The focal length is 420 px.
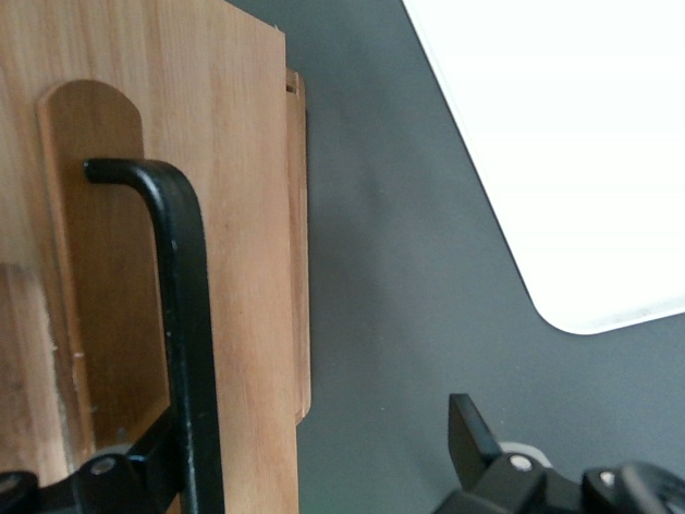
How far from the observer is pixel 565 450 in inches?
13.87

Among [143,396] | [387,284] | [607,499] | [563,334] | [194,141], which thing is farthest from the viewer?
[387,284]

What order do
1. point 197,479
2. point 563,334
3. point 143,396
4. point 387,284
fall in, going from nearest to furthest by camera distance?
point 197,479, point 143,396, point 563,334, point 387,284

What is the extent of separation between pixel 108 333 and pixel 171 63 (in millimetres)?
100

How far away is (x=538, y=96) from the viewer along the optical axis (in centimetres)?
30.9

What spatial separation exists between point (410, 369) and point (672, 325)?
0.694 ft

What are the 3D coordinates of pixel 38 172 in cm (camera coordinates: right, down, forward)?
(-8.4, -2.3, 11.6)

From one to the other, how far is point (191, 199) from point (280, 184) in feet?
0.334

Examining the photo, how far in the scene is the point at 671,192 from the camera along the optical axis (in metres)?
0.285

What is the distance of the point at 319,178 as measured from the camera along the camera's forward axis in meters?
0.405

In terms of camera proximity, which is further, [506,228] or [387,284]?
[387,284]

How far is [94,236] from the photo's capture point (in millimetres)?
128

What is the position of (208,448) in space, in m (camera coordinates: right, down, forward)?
(-0.039, 0.056, 0.122)

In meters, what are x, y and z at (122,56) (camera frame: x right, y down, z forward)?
(-0.073, -0.066, 0.138)

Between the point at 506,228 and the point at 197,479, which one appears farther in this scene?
the point at 506,228

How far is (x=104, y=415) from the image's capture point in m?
0.129

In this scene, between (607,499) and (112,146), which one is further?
(112,146)

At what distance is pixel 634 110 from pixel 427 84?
0.150 meters

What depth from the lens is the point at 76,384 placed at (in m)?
0.122

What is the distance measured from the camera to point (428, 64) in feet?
1.115

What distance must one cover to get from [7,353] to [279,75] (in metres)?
0.170

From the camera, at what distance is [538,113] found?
1.020ft

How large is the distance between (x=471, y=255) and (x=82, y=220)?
11.68 inches
